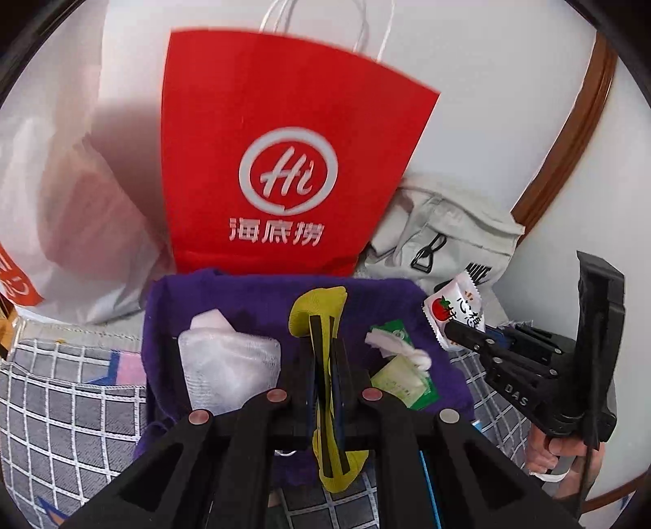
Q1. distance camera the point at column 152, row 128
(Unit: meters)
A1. Relative to the camera, the point at column 152, row 128 sits at a depth of 0.196 m.

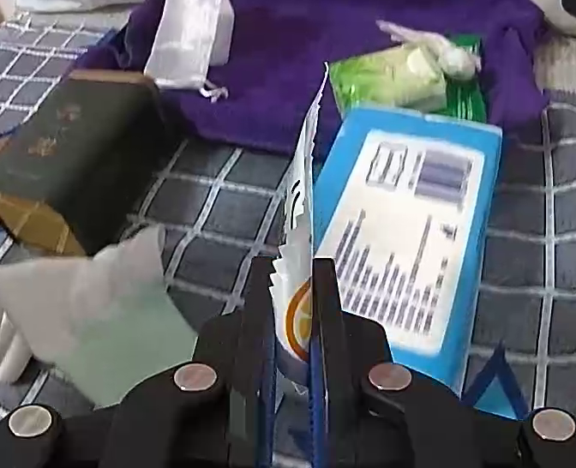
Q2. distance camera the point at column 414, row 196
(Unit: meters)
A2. Relative to the camera, the point at column 414, row 196 sits at a depth of 0.247 m.

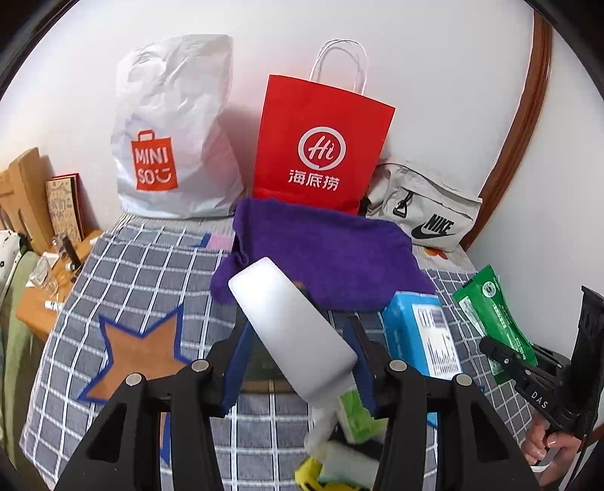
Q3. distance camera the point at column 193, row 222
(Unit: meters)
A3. Relative to the camera, the point at column 193, row 222 sits at a depth of 0.393 m.

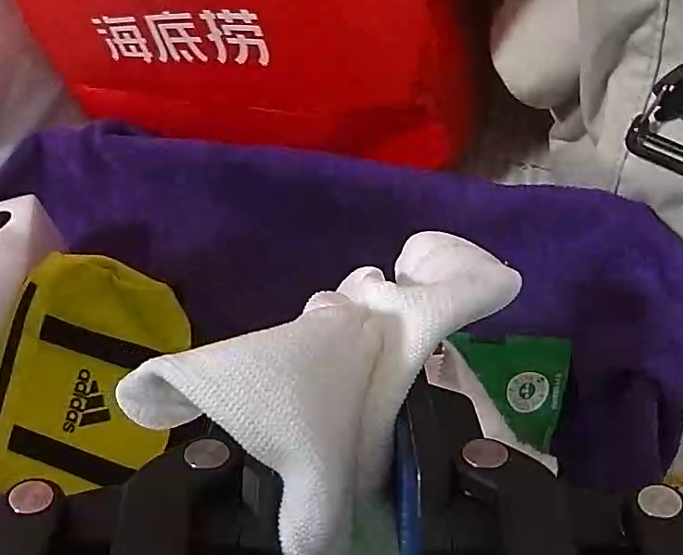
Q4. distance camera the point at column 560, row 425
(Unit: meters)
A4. Relative to the camera, the point at column 560, row 425 sits at a depth of 0.190 m.

